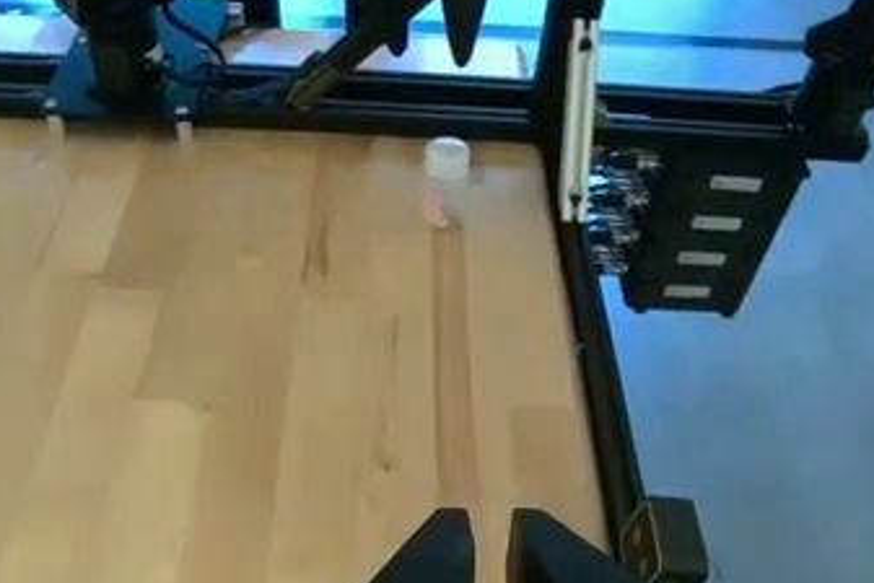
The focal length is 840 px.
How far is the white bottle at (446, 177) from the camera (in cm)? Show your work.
Actual size ≈ 6.7 cm
Edge pixels: (443, 227), (449, 139)
Size in pixels = √((449 - 443)² + (227 - 139)²) = 88 px
Depth = focal length · actual size / size in pixels = 840 · 6.7 / 88 = 64.0 cm
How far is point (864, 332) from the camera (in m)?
1.91
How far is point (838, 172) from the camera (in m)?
2.35
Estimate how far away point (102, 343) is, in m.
0.56
